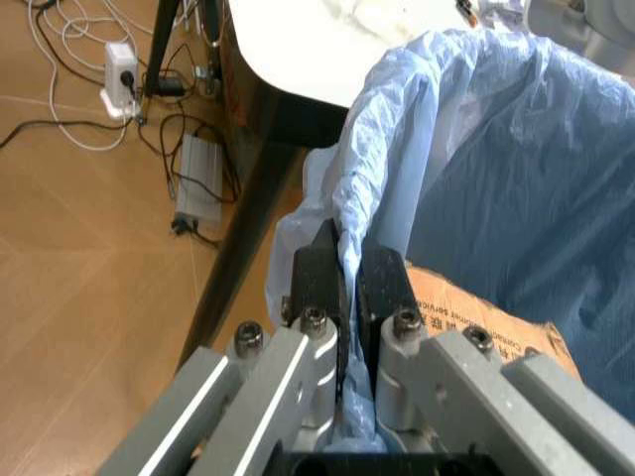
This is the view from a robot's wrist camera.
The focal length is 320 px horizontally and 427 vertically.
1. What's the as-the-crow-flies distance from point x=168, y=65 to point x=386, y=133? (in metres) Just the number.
1.337
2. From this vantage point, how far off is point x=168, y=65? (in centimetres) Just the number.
124.0
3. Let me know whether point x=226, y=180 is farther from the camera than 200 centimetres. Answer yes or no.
no
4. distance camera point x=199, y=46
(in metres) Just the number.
1.359
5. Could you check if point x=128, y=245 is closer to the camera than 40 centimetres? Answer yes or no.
no
